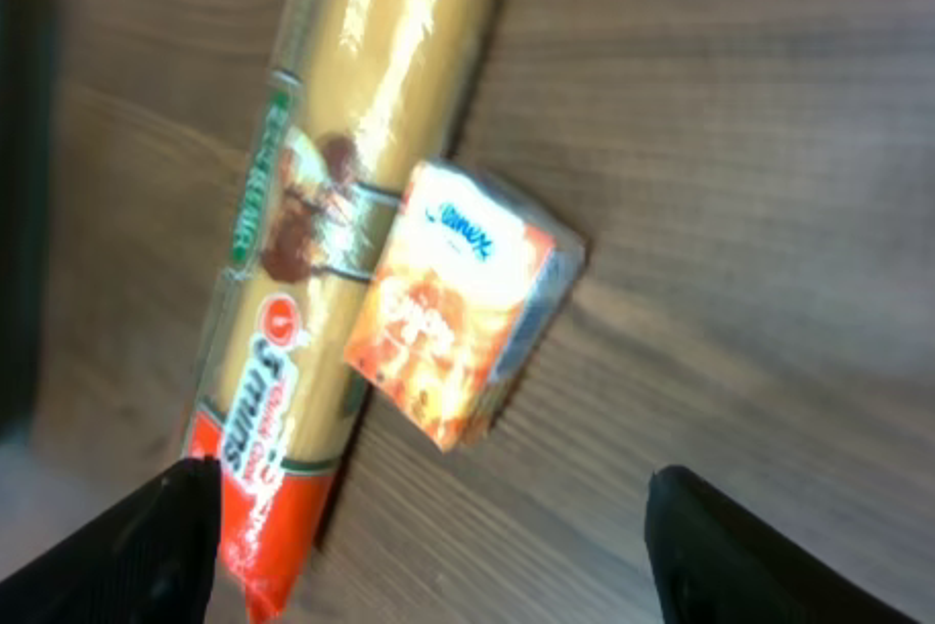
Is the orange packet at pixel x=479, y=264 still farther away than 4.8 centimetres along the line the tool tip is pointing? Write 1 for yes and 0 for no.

1

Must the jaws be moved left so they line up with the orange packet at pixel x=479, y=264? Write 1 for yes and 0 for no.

0

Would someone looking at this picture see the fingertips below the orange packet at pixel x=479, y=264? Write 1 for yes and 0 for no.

1

